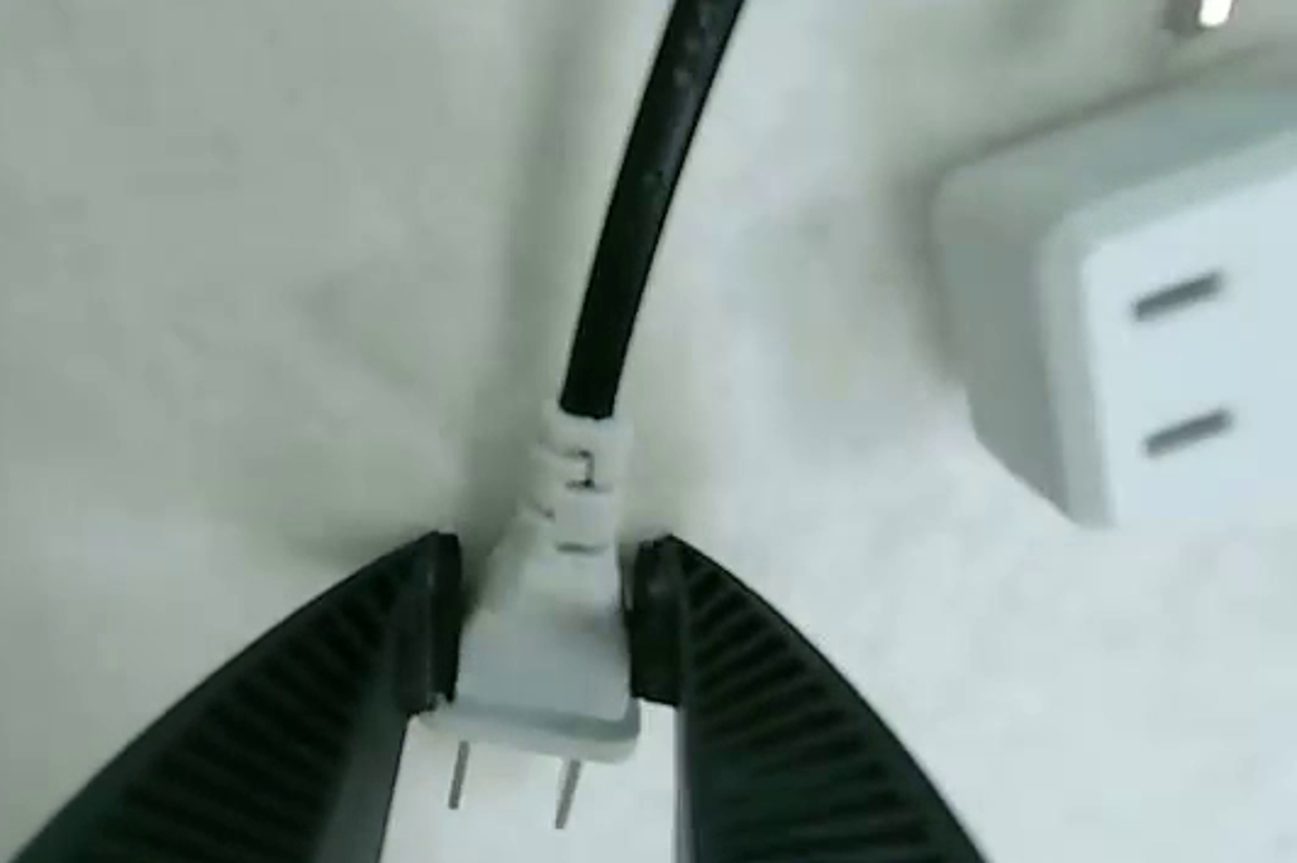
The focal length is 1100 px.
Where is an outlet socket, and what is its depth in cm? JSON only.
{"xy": [1132, 330], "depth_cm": 8.4}
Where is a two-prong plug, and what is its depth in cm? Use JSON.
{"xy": [557, 659], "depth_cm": 12.0}
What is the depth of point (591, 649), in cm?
11.9
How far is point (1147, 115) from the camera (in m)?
0.092
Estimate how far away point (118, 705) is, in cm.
13.1
